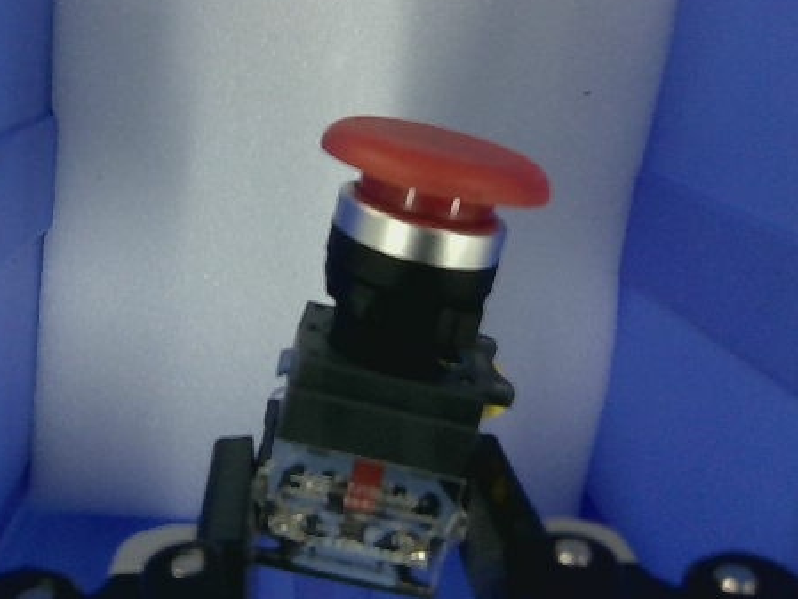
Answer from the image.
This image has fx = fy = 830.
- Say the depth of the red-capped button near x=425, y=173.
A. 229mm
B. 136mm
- B.
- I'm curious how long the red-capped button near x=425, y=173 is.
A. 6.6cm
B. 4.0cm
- B.
